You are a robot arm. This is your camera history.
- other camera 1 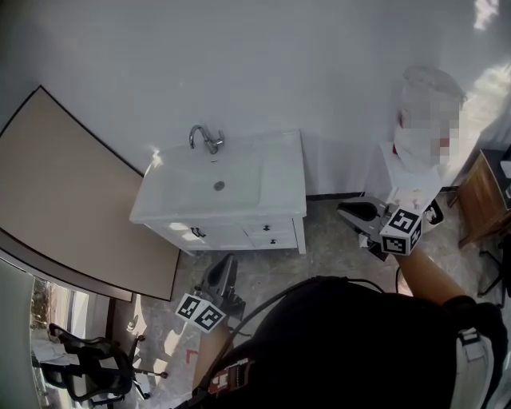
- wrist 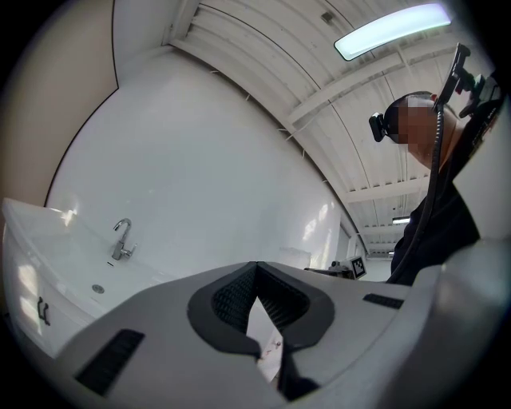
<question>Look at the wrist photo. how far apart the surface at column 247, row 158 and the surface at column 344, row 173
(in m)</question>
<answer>1.86 m.</answer>
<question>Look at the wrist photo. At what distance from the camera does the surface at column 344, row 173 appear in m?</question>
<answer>1.88 m.</answer>
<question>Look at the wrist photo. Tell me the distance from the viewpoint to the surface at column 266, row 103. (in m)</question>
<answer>1.23 m.</answer>
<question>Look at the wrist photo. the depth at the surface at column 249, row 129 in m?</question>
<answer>1.23 m.</answer>
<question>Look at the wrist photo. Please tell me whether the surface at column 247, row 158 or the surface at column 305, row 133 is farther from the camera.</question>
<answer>The surface at column 305, row 133.</answer>
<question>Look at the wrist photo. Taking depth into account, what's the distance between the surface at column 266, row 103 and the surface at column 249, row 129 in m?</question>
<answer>0.46 m.</answer>
